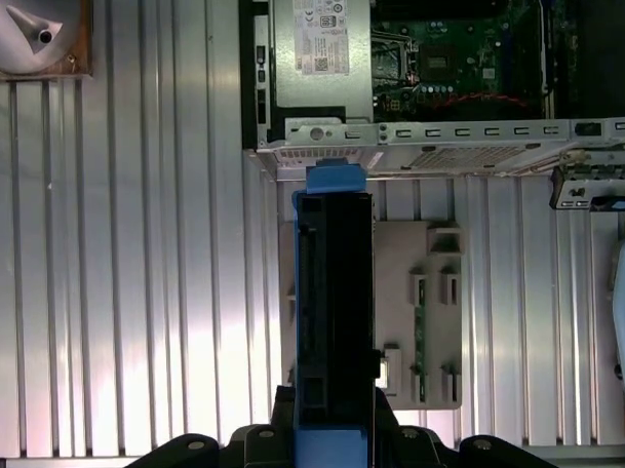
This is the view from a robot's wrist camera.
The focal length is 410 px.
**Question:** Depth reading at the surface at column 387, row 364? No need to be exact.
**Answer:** 18 inches.

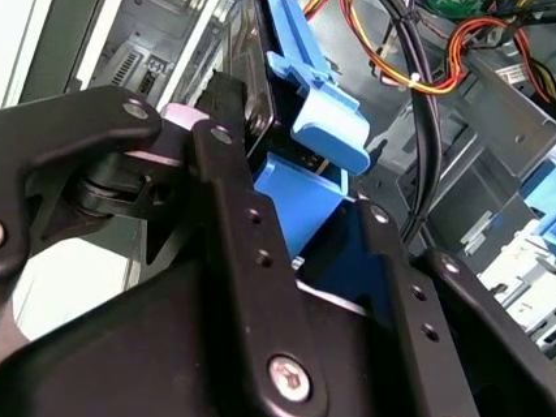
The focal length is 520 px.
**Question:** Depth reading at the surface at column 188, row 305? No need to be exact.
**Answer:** 3 inches.

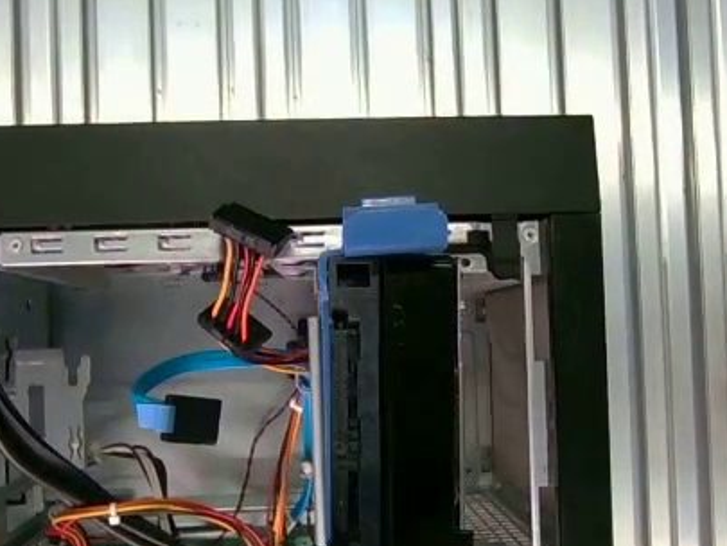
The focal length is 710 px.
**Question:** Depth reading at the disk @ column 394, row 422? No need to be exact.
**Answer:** 5 inches.

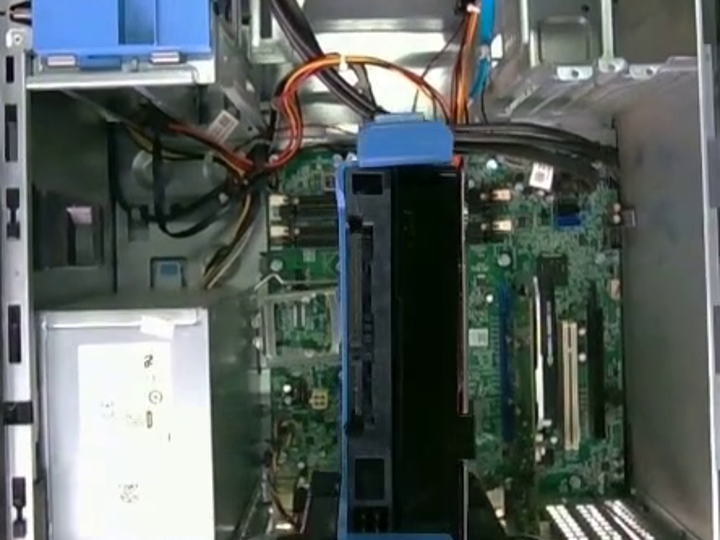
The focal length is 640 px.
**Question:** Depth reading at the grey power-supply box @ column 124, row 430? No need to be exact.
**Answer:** 12 inches.

